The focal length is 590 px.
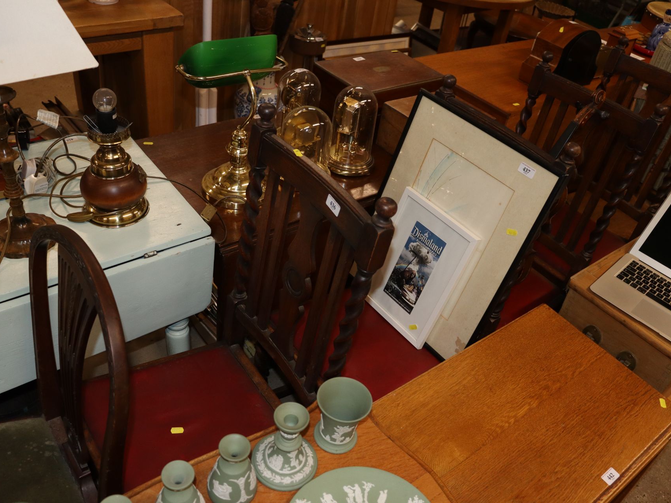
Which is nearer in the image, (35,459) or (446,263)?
(35,459)

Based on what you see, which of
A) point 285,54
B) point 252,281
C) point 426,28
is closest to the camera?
point 252,281

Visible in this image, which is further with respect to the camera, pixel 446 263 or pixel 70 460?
pixel 446 263

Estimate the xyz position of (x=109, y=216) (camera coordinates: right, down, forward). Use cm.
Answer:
(-54, -8, 142)

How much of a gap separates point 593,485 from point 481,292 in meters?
0.49

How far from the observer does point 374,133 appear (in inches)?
77.0

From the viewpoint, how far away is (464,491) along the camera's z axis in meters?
1.00

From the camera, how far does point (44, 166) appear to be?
1489 mm

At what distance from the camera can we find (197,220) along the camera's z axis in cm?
148

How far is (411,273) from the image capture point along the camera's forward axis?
4.94ft

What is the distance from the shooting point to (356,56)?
90.1 inches

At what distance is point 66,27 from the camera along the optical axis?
3.27ft

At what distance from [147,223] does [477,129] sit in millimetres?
824

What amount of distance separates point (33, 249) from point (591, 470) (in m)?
1.08

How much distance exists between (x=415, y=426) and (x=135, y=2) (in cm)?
205

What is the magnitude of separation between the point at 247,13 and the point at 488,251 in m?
1.99

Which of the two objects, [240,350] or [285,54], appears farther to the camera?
[285,54]

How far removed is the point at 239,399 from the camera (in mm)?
1337

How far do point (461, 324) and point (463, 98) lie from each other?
3.94 feet

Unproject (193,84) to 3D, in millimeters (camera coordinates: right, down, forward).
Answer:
(-372, -436, 1539)

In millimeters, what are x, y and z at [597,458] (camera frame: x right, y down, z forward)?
(492, 388, 1089)

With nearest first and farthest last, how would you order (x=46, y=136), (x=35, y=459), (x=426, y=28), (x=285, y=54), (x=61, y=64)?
(x=61, y=64), (x=35, y=459), (x=46, y=136), (x=285, y=54), (x=426, y=28)

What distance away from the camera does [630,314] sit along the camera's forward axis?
5.16 feet
